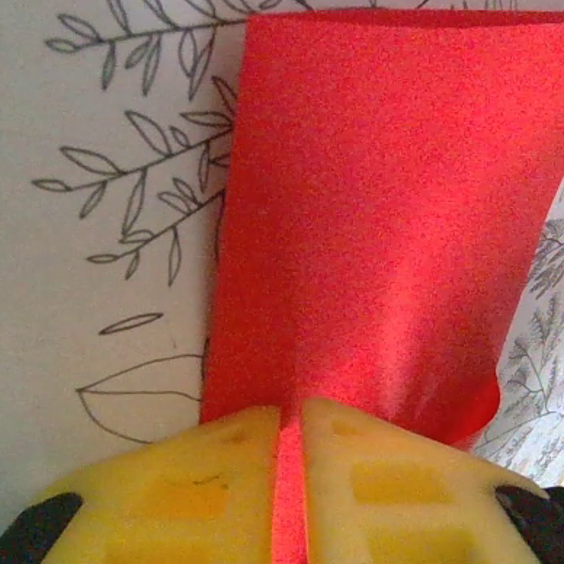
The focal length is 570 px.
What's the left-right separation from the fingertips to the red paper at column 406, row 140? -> 1.7 cm to the right
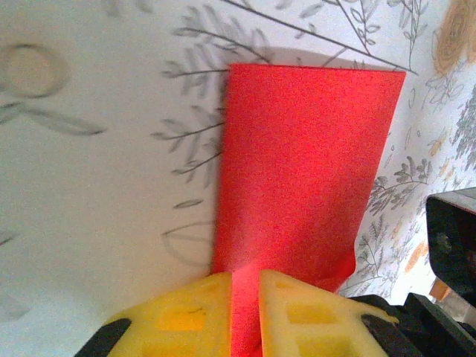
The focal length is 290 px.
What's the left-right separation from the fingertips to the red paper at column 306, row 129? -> 1.9 cm to the right
